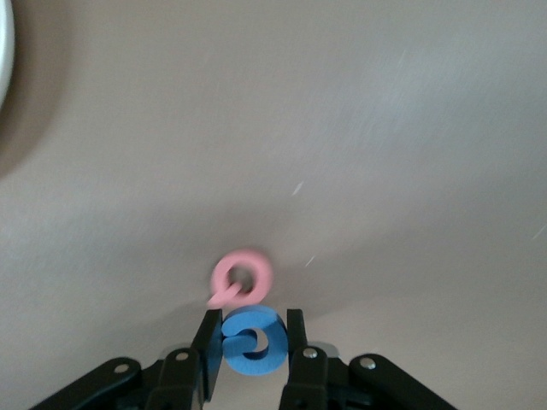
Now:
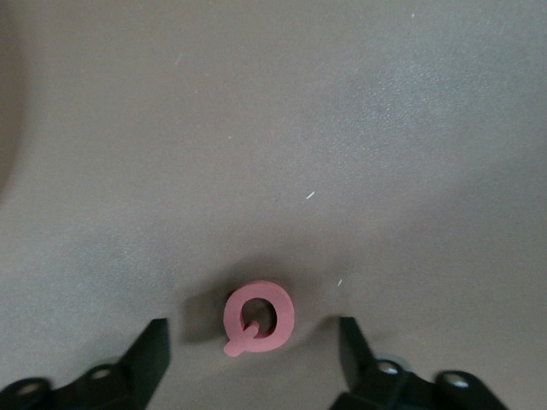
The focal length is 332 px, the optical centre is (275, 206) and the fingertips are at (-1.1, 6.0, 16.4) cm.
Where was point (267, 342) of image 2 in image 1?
[246, 298]
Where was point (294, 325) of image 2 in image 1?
[271, 287]
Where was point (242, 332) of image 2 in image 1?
[226, 290]
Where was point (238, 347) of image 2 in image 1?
[222, 301]
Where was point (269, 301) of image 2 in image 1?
[252, 268]
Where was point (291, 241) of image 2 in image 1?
[276, 222]
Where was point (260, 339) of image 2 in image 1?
[241, 296]
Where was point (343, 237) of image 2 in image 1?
[319, 224]
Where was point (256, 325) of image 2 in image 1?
[239, 285]
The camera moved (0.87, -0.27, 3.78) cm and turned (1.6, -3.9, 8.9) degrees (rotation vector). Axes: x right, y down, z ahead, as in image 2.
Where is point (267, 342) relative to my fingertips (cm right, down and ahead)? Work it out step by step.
In image 1: (246, 298)
Lens distortion: small
Corrected for the turn = (246, 298) rotated by (-1.6, 3.9, -8.9) degrees = (284, 309)
Shift in y = 309 - 342 = -33 px
Pixels from centre = 309 - 206 = 103 px
Depth = (focal length × move down - pixels from centre × move ahead) / shift = (332 × (-0.27) - 103 × 3.78) / (-33) = (-89.64 - 389.34) / (-33) = -478.98 / (-33) = 14.5 cm
Right of the camera = (x - centre x) × depth / focal length = (267 - 275) × 14.5 / 332 = -0.3 cm
Down from the camera = (y - centre y) × depth / focal length = (342 - 206) × 14.5 / 332 = 5.9 cm
From the fingertips = (right, down, depth) - fingertips = (-0.3, 5.9, 14.5) - (-1.1, 6.0, 16.4) = (0.8, -0.1, -1.9) cm
Between the fingers? yes
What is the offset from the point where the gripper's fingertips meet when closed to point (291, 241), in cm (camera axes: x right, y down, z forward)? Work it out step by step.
In image 1: (276, 222)
Lens distortion: small
Corrected for the turn = (276, 222) rotated by (-1.6, 3.9, -8.9) degrees = (302, 229)
Shift in y = 229 - 241 = -12 px
Pixels from centre = 229 - 206 = 23 px
Depth = (focal length × move down - pixels from centre × move ahead) / shift = (332 × (-0.27) - 23 × 3.78) / (-12) = (-89.64 - 86.94) / (-12) = -176.58 / (-12) = 14.7 cm
Right of the camera = (x - centre x) × depth / focal length = (291 - 275) × 14.7 / 332 = 0.7 cm
Down from the camera = (y - centre y) × depth / focal length = (241 - 206) × 14.7 / 332 = 1.5 cm
From the fingertips = (right, down, depth) - fingertips = (0.7, 1.5, 14.7) - (-1.1, 6.0, 16.4) = (1.8, -4.5, -1.7) cm
Between the fingers? no
